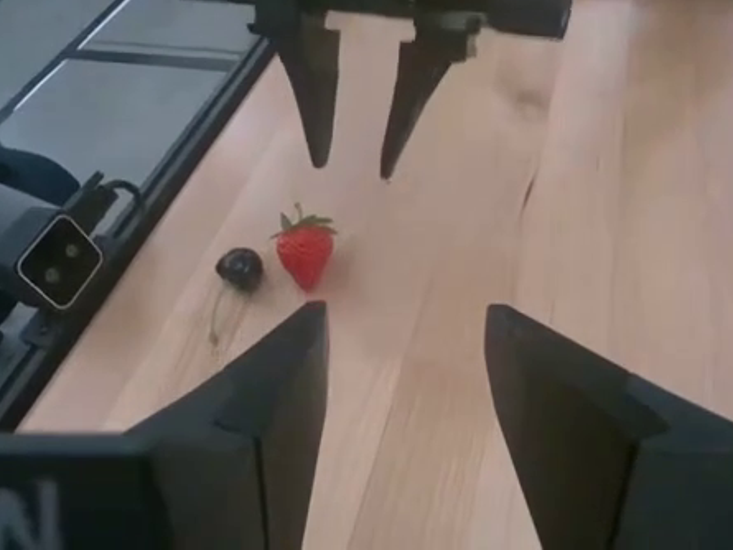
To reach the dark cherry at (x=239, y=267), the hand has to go left.
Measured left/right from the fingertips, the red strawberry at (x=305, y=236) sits thirty-nine millimetres left.
